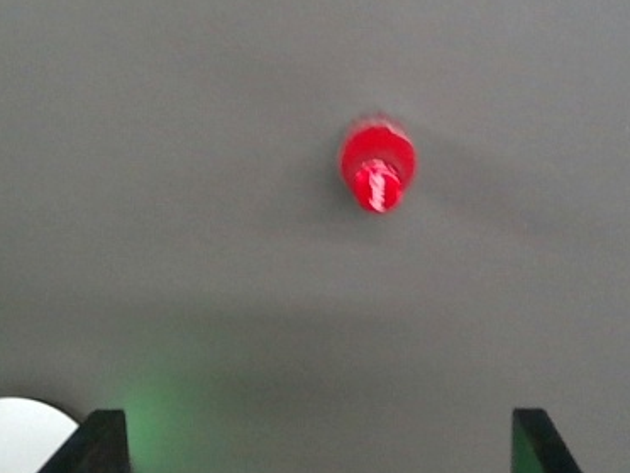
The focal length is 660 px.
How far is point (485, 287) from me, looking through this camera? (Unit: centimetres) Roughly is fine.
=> about 57 cm
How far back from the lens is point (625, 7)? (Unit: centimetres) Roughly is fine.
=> about 49 cm
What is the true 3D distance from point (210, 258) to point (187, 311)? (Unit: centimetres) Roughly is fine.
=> about 5 cm
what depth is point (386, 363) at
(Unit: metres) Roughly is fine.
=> about 0.59 m
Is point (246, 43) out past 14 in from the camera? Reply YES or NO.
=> YES
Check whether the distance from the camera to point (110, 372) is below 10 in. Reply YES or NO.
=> NO
